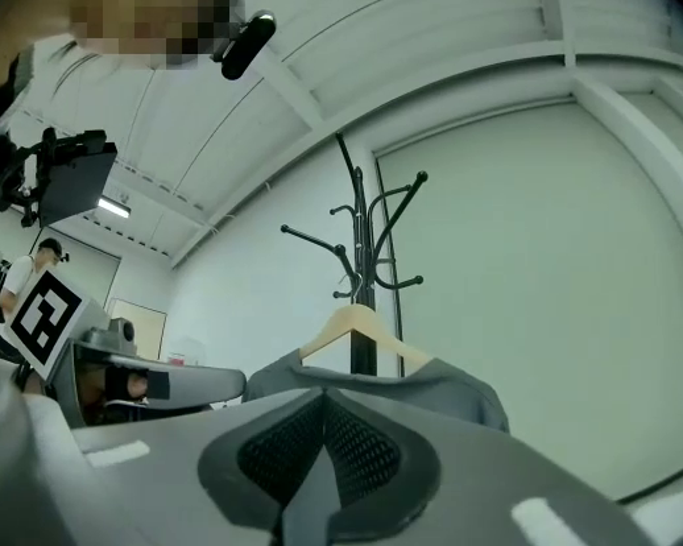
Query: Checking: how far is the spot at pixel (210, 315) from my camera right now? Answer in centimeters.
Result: 162 cm or so.
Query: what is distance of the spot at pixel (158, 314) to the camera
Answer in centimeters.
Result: It's 251 cm away.
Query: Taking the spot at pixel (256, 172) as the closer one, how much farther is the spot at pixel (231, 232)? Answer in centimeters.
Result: Just about 34 cm.
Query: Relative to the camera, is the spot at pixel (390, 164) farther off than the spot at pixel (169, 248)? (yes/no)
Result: No
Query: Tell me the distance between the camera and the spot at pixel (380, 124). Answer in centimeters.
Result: 120 cm, roughly.
